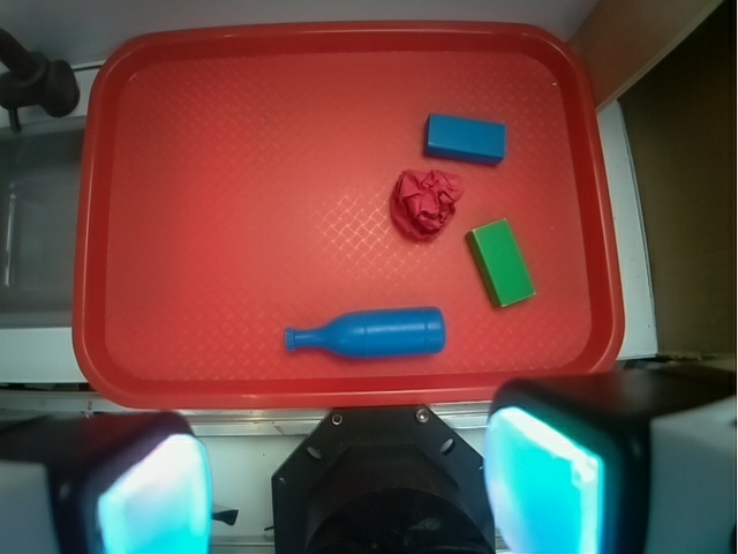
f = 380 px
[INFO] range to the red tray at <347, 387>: 10.7 in
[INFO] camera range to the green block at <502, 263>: 11.0 in
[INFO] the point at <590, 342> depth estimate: 11.3 in
